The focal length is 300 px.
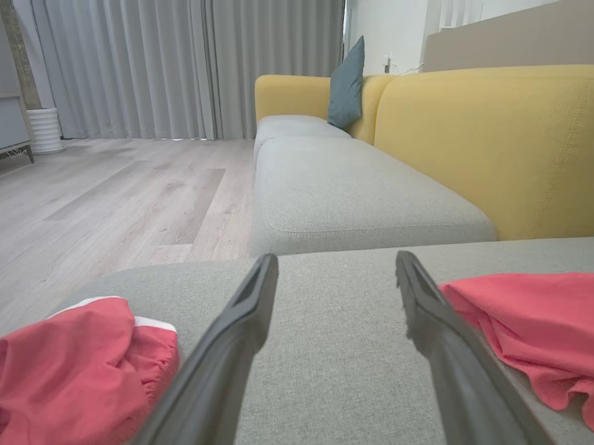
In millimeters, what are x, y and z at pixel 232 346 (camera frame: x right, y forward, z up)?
(-15, 71, -29)

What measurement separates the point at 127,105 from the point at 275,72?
1.628 metres

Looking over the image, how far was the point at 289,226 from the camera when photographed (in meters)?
0.624

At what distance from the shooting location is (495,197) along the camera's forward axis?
70.8cm

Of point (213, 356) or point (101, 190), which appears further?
point (101, 190)

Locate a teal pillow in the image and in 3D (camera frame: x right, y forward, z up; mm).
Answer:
(348, 84), at (309, 1819, 831)

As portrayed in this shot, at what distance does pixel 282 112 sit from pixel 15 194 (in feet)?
6.277

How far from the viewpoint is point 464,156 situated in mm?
837

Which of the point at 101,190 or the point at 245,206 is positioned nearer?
the point at 245,206

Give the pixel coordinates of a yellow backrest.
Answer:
[521,149]

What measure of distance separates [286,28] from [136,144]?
1995mm

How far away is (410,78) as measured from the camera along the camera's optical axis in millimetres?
1279

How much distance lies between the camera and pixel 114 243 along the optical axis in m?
1.295

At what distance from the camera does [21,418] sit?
0.577 feet

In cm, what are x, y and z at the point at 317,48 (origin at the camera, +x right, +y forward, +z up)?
(23.8, 343.4, 195.0)

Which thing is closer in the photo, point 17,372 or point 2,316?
point 17,372

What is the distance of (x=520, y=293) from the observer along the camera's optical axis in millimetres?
243

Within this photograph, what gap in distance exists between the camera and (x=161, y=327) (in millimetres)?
277

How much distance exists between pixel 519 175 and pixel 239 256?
36.91 inches
